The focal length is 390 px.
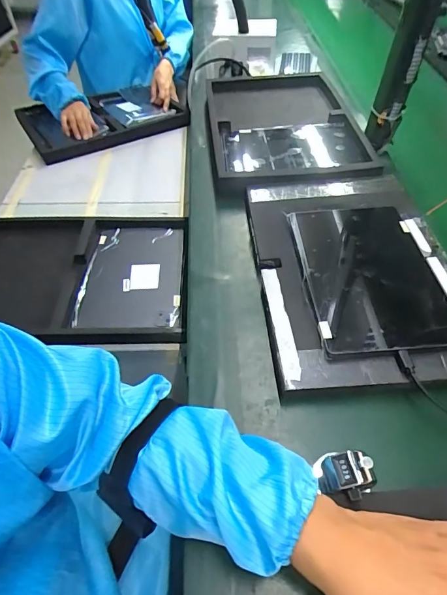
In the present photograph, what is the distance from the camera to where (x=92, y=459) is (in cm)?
32.9

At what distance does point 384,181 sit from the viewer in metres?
0.649

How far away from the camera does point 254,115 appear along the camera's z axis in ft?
2.949

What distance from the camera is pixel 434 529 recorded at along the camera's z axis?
0.308 meters

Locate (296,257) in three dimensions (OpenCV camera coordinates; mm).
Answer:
(100, -56, 528)

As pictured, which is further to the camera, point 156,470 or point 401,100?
point 401,100

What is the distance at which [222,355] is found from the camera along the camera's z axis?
47.4 cm

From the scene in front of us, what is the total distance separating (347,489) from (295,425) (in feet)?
0.301

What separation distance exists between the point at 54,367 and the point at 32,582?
184 mm

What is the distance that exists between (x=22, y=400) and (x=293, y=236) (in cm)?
39.9

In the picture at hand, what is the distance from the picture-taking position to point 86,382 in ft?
1.074

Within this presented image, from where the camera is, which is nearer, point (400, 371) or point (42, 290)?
point (400, 371)

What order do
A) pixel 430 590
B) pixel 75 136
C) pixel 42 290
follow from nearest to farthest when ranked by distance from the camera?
pixel 430 590
pixel 42 290
pixel 75 136

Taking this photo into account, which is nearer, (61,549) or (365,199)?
(61,549)

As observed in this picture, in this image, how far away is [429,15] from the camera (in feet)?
1.877

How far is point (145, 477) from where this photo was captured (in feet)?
1.059

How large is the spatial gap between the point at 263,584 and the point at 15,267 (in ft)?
2.150

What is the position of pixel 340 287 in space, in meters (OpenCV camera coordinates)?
(0.148, -0.012, 0.484)

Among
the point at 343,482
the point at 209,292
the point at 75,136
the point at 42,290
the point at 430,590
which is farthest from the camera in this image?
the point at 75,136

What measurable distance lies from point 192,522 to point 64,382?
155mm

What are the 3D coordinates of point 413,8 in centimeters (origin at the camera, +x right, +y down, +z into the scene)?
(29.6, -45.0, 59.9)

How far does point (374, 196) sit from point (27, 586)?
0.647 meters

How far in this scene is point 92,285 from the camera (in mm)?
672
